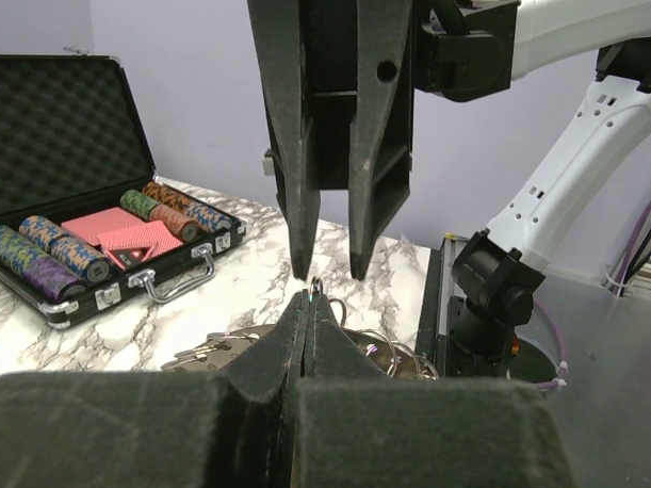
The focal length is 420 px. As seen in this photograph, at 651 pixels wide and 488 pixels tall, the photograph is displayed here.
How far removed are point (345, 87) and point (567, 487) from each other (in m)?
0.19

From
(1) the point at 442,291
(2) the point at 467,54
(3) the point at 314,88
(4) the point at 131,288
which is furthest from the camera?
(1) the point at 442,291

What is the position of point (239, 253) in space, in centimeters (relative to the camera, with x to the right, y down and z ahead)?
(-13.2, 1.4, 64.3)

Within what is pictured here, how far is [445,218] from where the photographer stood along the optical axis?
0.78 m

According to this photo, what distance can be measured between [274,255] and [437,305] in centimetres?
25.7

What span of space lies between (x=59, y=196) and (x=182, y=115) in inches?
11.72

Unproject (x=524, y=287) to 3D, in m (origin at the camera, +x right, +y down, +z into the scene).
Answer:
(0.209, 0.045, 0.433)

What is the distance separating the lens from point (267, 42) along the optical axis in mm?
170

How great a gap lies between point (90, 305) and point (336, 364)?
1.509 ft

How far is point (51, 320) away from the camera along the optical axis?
43.5 centimetres

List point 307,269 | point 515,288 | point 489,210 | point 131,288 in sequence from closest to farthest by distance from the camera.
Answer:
point 307,269
point 515,288
point 131,288
point 489,210

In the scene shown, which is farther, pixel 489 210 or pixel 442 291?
pixel 489 210

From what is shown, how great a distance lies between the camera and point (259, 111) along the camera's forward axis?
0.78 metres

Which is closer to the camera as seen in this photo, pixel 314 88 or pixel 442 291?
pixel 314 88

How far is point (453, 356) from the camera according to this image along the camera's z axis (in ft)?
1.65

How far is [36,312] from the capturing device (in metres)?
0.47

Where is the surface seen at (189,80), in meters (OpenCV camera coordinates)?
(-0.256, -0.307, 0.788)

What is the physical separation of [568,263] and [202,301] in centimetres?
62.4

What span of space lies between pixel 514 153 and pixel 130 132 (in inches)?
25.43

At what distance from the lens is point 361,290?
606 mm

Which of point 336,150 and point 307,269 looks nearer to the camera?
point 307,269

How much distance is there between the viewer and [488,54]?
0.864 ft

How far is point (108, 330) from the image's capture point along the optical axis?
463 mm
